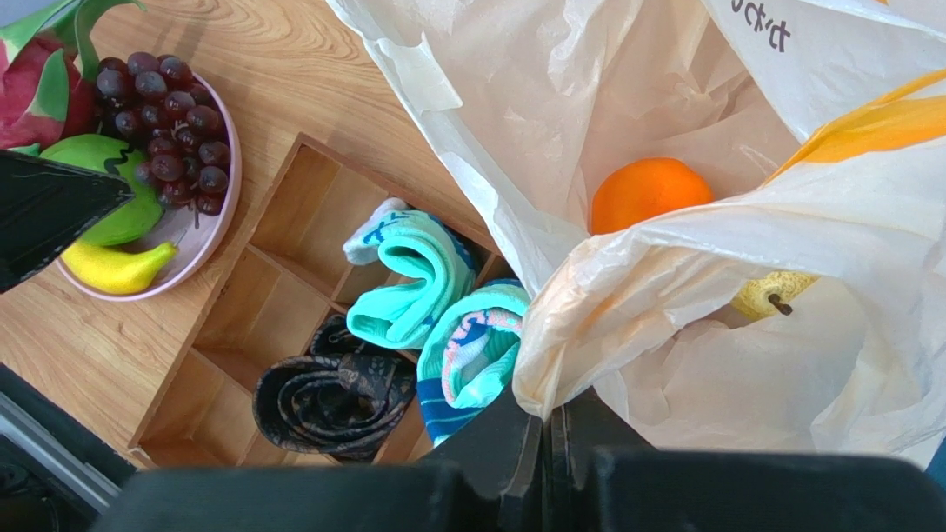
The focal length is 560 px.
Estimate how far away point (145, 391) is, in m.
0.460
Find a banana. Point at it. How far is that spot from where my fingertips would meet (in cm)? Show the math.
Where the fingertips would meet: pixel (547, 364), depth ≈ 14.9 cm
Banana: pixel (115, 265), depth ≈ 43.2 cm
Forward = object depth - fingertip depth = 43.2 - 14.9 = 28.3 cm
Right of the fingertips ≈ -33.7 cm
Down from the fingertips ≈ -4.4 cm
Straight-line distance = sqrt(forward^2 + right^2 + down^2) = sqrt(28.3^2 + (-33.7)^2 + (-4.4)^2) = 44.2 cm
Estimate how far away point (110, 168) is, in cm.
40.3
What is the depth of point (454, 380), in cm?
30.7
